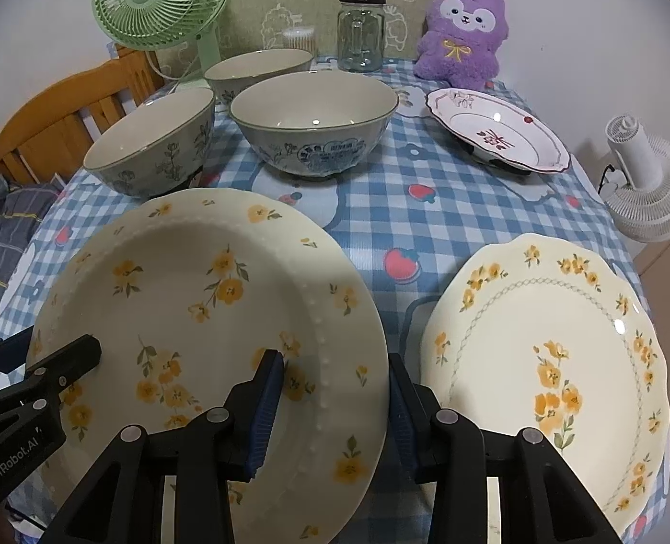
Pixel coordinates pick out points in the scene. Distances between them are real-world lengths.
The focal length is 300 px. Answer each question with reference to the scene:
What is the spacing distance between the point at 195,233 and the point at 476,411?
177 millimetres

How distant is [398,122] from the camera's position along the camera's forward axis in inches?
11.68

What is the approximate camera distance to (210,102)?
0.184 m

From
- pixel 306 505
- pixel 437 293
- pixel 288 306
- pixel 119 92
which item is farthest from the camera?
pixel 119 92

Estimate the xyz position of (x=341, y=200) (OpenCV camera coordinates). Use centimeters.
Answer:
(0.5, -5.5, 22.5)

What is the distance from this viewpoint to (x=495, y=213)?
220mm

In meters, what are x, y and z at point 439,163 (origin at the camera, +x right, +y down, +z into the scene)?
(0.100, -0.105, 0.258)

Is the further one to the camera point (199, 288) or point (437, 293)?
point (437, 293)

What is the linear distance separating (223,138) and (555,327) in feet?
1.158

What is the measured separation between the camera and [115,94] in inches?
17.89

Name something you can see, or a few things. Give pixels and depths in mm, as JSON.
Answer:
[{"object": "beaded yellow-flower plate", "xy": [199, 310], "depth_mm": 145}, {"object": "scalloped plate", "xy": [548, 363], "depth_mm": 143}]

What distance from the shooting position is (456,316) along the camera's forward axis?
0.457ft

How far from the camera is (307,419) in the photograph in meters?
0.102

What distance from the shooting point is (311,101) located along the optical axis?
0.772 feet

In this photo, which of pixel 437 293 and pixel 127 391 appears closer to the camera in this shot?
pixel 127 391

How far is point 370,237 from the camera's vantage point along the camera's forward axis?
20.3cm

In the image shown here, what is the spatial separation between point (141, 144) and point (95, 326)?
186 mm

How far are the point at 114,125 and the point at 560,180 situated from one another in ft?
1.586
